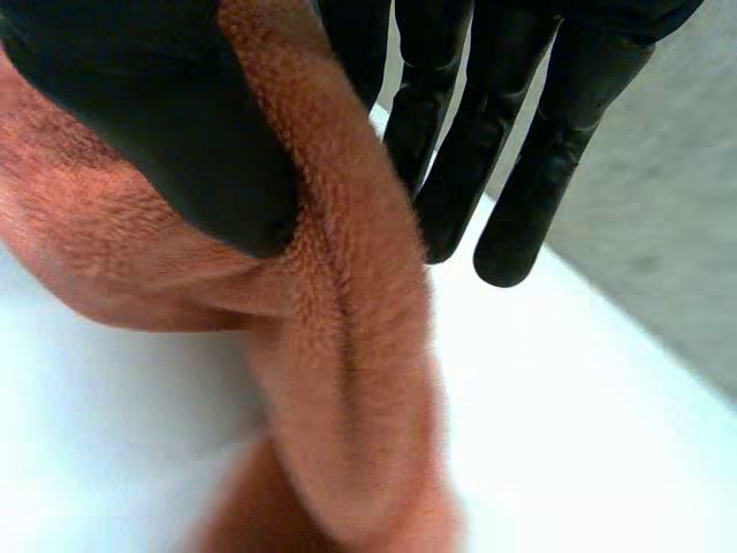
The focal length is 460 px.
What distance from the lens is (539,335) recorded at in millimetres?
465

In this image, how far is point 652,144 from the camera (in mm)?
593

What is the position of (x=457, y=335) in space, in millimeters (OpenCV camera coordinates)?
(81, 55, 397)

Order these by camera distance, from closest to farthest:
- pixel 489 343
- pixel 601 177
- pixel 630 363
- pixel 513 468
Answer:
pixel 513 468 < pixel 489 343 < pixel 630 363 < pixel 601 177

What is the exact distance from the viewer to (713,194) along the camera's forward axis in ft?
1.834

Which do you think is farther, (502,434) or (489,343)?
(489,343)

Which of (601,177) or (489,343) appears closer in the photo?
(489,343)

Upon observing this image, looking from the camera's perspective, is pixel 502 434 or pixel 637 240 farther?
pixel 637 240

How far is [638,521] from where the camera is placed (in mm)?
326

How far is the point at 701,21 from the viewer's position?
1.777 ft

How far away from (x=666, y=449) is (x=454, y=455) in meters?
0.256

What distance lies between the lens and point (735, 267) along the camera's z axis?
556 mm

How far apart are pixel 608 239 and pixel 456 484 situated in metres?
0.502

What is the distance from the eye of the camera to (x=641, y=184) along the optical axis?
0.608 meters

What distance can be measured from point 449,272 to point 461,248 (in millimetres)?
69

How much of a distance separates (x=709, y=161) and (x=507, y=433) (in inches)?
18.44

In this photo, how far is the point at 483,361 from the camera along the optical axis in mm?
387

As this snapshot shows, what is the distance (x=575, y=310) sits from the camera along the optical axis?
0.562 m

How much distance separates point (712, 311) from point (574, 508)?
423mm

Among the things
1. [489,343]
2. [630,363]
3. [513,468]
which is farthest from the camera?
[630,363]

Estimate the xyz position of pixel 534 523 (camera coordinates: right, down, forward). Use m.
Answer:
(0.107, 0.158, 0.284)

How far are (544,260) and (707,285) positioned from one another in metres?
0.200

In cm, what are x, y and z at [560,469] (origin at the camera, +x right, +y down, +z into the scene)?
(14.3, 14.4, 33.0)
